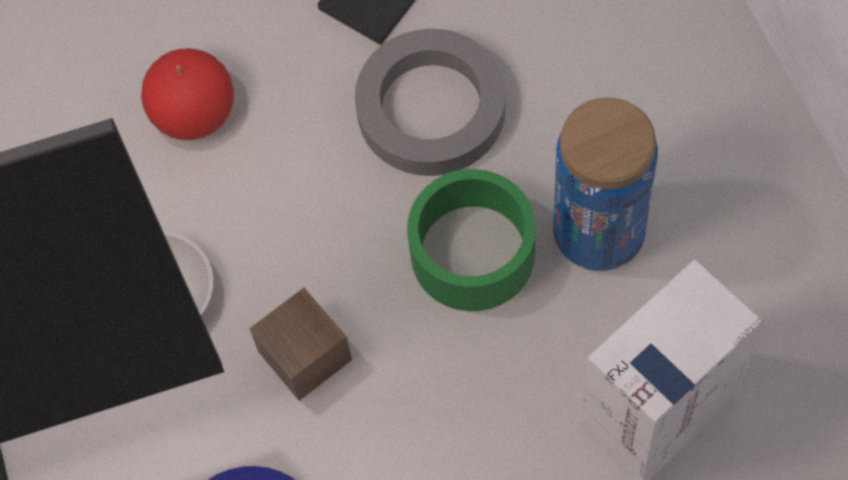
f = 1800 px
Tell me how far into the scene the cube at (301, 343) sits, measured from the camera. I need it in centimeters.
125

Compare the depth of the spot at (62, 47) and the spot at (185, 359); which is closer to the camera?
spot at (185, 359)

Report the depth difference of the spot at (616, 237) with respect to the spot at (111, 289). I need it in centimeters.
24

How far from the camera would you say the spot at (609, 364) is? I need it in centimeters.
113

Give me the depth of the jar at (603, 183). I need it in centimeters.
118

